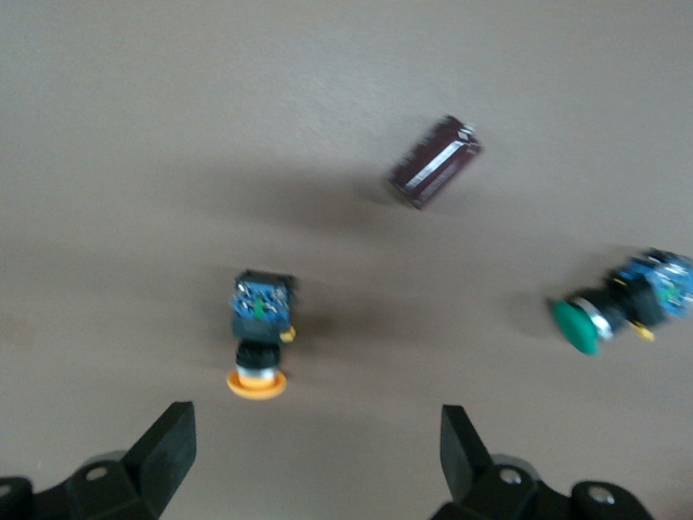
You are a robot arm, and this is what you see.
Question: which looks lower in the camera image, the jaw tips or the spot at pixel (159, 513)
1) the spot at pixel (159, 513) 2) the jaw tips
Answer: 1

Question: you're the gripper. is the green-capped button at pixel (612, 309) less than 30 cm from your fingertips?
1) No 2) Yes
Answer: 2

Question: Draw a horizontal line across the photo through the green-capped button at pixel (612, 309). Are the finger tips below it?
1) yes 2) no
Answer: 1

